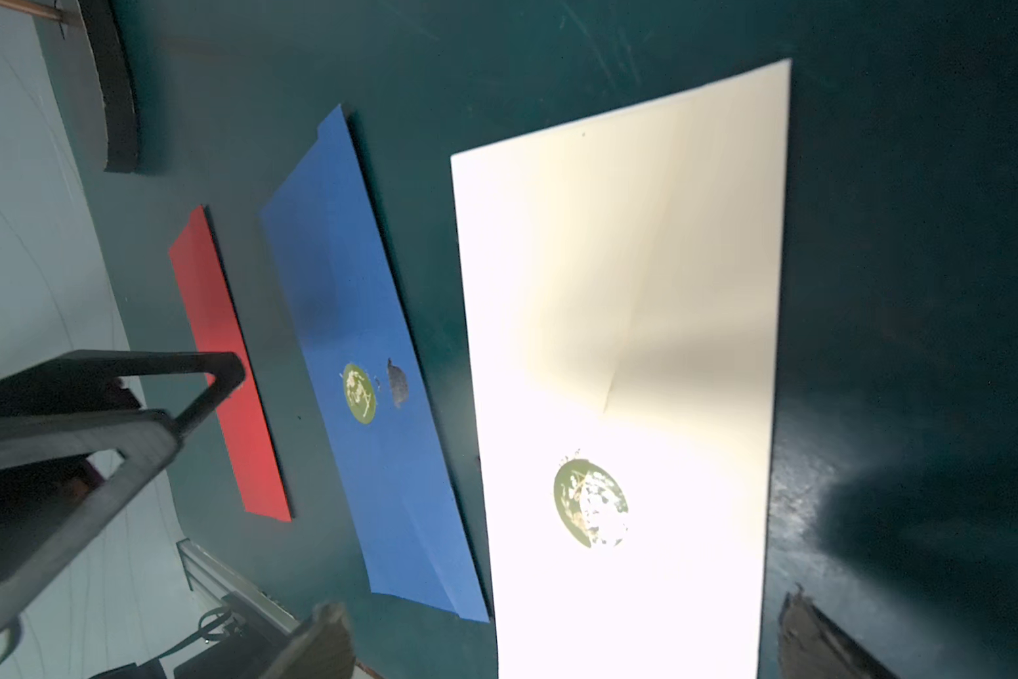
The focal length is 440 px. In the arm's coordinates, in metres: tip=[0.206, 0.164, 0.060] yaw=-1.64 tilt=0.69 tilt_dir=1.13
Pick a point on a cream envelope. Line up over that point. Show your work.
Cream envelope: at (625, 299)
Going straight down, the gripper lands at: (663, 523)
Error right in the image ≈ -0.014 m
Error up in the image ≈ 0.062 m
Image right, in the arm's axes = (cos(yaw), sin(yaw)) = (cos(-1.64), sin(-1.64)) = (-0.069, -0.998)
Image up, in the arm's axes = (-sin(yaw), cos(yaw)) = (0.998, -0.069)
Move = error right × image right + error up × image up = -0.014 × (-0.069, -0.998) + 0.062 × (0.998, -0.069) = (0.063, 0.010) m
Goal = tip + move = (0.206, 0.164) + (0.063, 0.010) = (0.269, 0.174) m
Length of the move = √(0.063² + 0.010²) = 0.064 m
Already lined up (within 0.02 m)? 0.064 ≥ 0.02, so no
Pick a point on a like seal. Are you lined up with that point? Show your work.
Like seal: at (590, 503)
Going straight down, the gripper lands at: (663, 523)
Error right in the image ≈ -0.026 m
Error up in the image ≈ -0.003 m
Image right, in the arm's axes = (cos(yaw), sin(yaw)) = (cos(-1.64), sin(-1.64)) = (-0.069, -0.998)
Image up, in the arm's axes = (-sin(yaw), cos(yaw)) = (0.998, -0.069)
Move = error right × image right + error up × image up = -0.026 × (-0.069, -0.998) + (-0.003) × (0.998, -0.069) = (-0.001, 0.026) m
Goal = tip + move = (0.206, 0.164) + (-0.001, 0.026) = (0.205, 0.190) m
Length of the move = √((-0.001)² + 0.026²) = 0.026 m
Lined up (within 0.02 m)? 0.026 ≥ 0.02, so no
